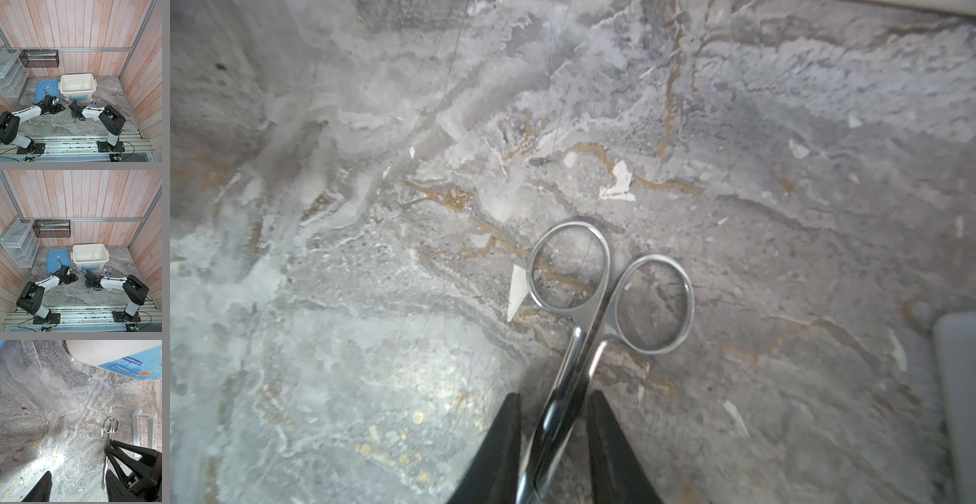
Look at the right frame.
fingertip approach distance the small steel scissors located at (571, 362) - 9 mm.
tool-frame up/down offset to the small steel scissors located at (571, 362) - Up by 10 mm.
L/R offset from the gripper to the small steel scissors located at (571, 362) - Right by 7 mm.
